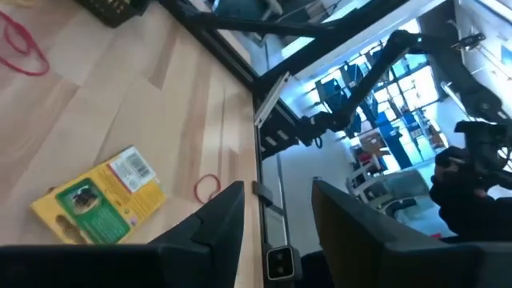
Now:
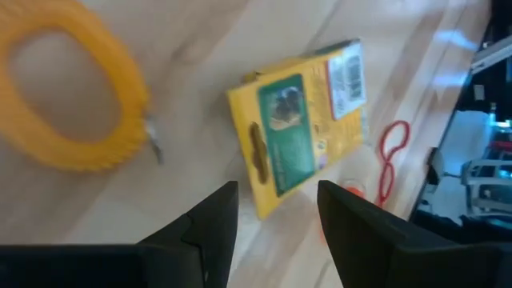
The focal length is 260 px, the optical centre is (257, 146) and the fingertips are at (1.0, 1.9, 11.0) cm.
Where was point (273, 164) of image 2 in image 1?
[88, 233]
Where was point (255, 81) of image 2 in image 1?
[51, 192]
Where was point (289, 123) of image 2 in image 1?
[90, 206]
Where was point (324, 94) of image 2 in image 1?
[115, 181]
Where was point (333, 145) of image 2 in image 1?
[138, 207]
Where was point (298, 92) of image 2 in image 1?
[91, 187]
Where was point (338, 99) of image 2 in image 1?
[129, 181]
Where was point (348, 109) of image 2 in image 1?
[141, 183]
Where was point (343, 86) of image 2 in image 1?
[129, 172]
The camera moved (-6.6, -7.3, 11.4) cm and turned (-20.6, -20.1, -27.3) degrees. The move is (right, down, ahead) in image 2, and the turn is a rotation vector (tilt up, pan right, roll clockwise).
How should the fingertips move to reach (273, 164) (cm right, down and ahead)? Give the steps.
Match in image 1: (88, 233)
Lens distortion: small
With the camera's turn undone = (88, 233) rotated by (20.6, 20.1, 27.3) degrees = (199, 80)
Disparity in y = 80 - 164 = -84 px
Pixels from centre = 80 - 146 = -66 px
Depth = (focal length * move down - pixels from centre * move ahead) / disparity = (260 * (-7.3) - (-66) * 11.4) / (-84) = (-1898 - (-752.4)) / (-84) = -1145.6 / (-84) = 13.6 cm
Right of the camera = (x - centre x) * depth / focal length = (273 - 257) * 13.6 / 260 = 0.8 cm
Down from the camera = (y - centre y) * depth / focal length = (164 - 146) * 13.6 / 260 = 0.9 cm
From the fingertips = (right, down, depth) - fingertips = (0.8, 0.9, 13.6) - (1.0, 1.9, 11.0) = (-0.2, -1.0, 2.6) cm
If I closed now, would that point be between the fingertips? no
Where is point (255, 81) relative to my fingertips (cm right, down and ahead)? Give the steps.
Match in image 1: (51, 192)
Lens distortion: small
With the camera's turn undone = (51, 192) rotated by (20.6, 20.1, 27.3) degrees = (184, 32)
Disparity in x = 184 - 255 = -71 px
Pixels from centre = 184 - 257 = -73 px
Depth = (focal length * move right - pixels from centre * move ahead) / disparity = (260 * (-6.6) - (-73) * 11.4) / (-71) = (-1716 - (-832.2)) / (-71) = -883.8 / (-71) = 12.4 cm
Right of the camera = (x - centre x) * depth / focal length = (255 - 257) * 12.4 / 260 = -0.1 cm
Down from the camera = (y - centre y) * depth / focal length = (81 - 146) * 12.4 / 260 = -3.1 cm
From the fingertips = (right, down, depth) - fingertips = (-0.1, -3.1, 12.4) - (1.0, 1.9, 11.0) = (-1.1, -5.0, 1.4) cm
If I closed now, would that point be between the fingertips? no
